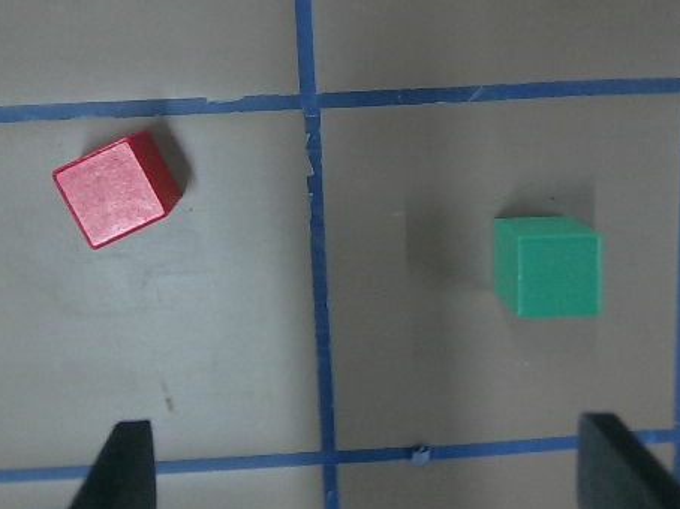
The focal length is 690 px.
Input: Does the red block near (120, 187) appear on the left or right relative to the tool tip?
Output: left
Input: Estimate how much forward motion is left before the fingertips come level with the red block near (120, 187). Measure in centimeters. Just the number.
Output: 21.2
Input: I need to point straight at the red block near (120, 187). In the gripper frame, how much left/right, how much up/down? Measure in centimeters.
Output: left 11.1; up 3.2
